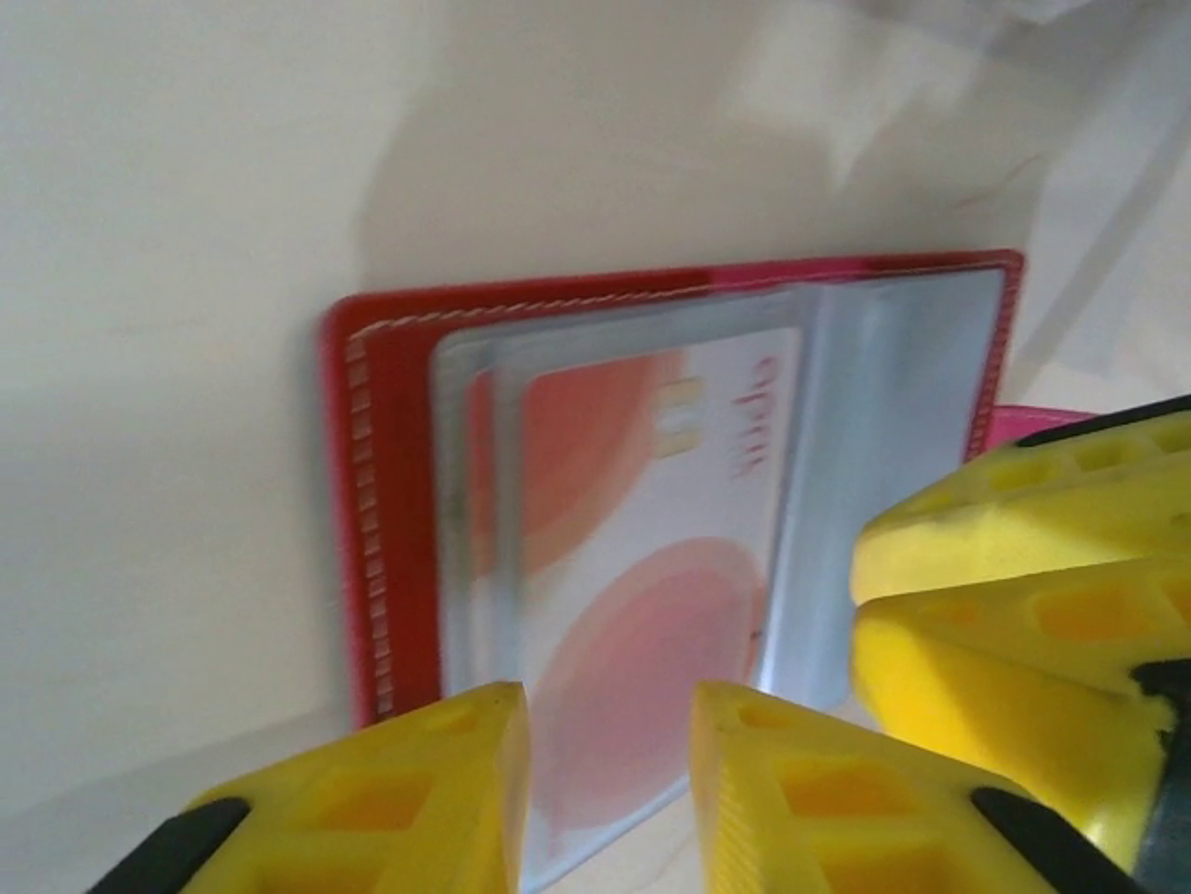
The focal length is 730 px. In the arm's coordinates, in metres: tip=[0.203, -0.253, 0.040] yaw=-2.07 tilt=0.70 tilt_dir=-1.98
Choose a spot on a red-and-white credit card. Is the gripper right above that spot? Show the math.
Red-and-white credit card: at (654, 542)
Going straight down, the gripper lands at: (533, 654)
Error right in the picture ≈ 0.023 m
Error up in the picture ≈ 0.010 m
Picture right, in the arm's axes = (cos(yaw), sin(yaw)) = (cos(-2.07), sin(-2.07)) = (-0.479, -0.878)
Picture up, in the arm's axes = (-sin(yaw), cos(yaw)) = (0.878, -0.479)
Move = error right × picture right + error up × picture up = 0.023 × (-0.479, -0.878) + 0.010 × (0.878, -0.479) = (-0.002, -0.025) m
Goal = tip + move = (0.203, -0.253) + (-0.002, -0.025) = (0.201, -0.278) m
Length of the move = √((-0.002)² + (-0.025)²) = 0.025 m
Lined up (within 0.02 m)? 0.025 ≥ 0.02, so no
